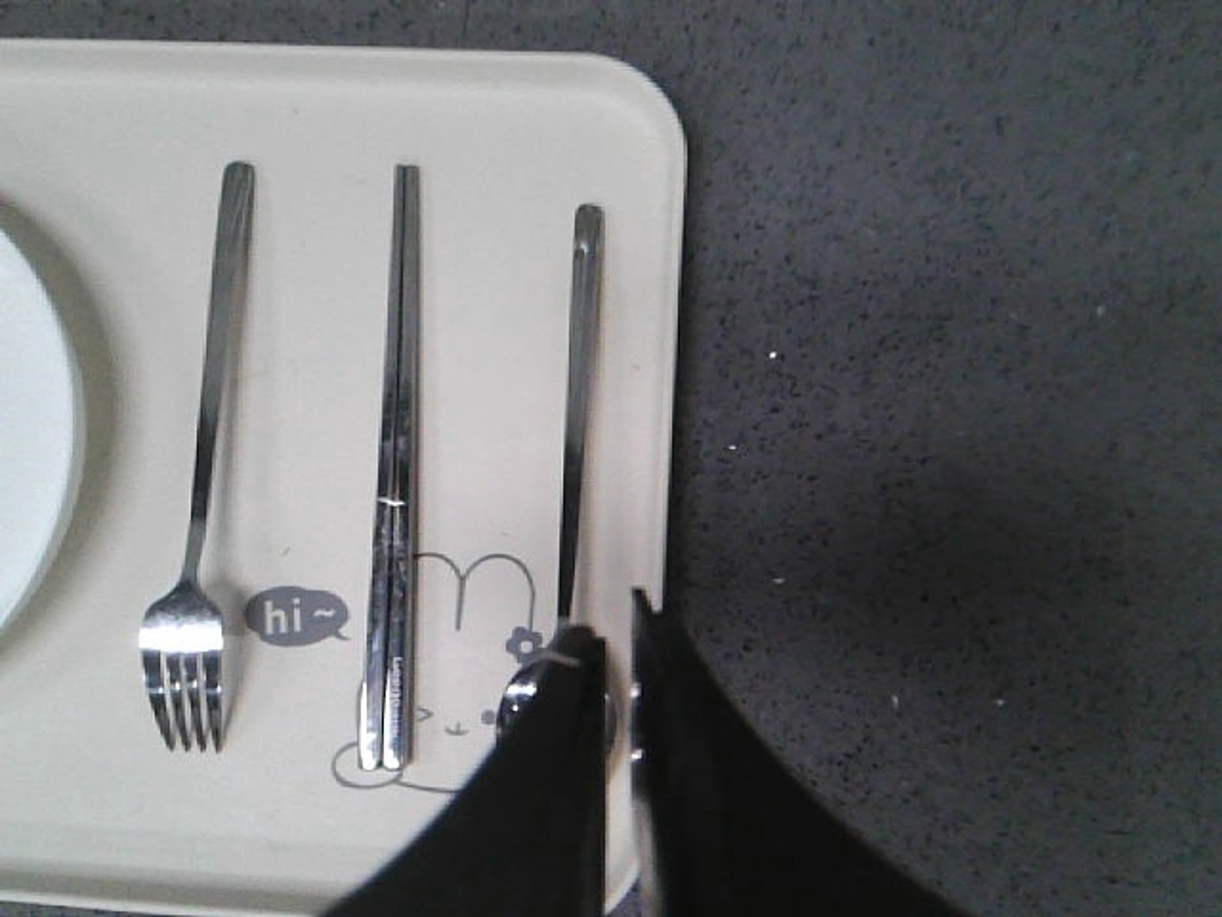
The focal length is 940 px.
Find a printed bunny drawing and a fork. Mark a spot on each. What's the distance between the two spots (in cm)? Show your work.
Printed bunny drawing: pixel (478, 631), depth ≈ 28.9 cm
Fork: pixel (184, 625), depth ≈ 27.9 cm
Gap in the image plane ≈ 8.5 cm
Depth gap = 28.9 - 27.9 = 1.0 cm
Distance = √(gap in the image plane² + depth gap²) = √(8.5² + 1.0²) = 8.6 cm
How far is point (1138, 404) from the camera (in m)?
0.29
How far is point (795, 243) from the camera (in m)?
0.30
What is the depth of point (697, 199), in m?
0.31
